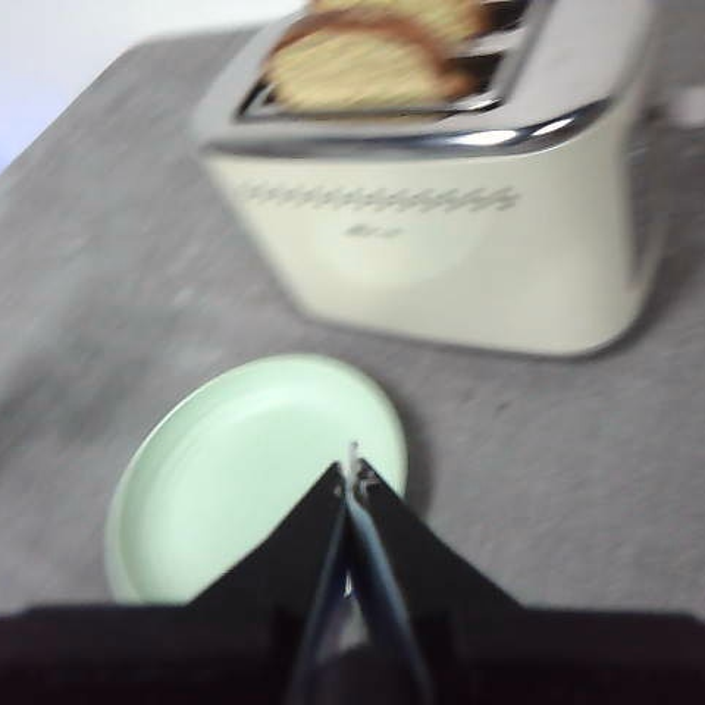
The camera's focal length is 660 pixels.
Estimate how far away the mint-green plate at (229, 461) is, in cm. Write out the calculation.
True span: about 20.2 cm
Edge pixels: (106, 537), (385, 396)
Span in pixels = sqrt((385 - 106)^2 + (537 - 396)^2) = 313 px
Depth = focal length * true span / span in pixels = 660 * 20.2 / 313 = 42.6 cm
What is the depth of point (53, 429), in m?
0.543
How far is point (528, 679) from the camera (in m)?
0.054
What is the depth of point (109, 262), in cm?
67.1
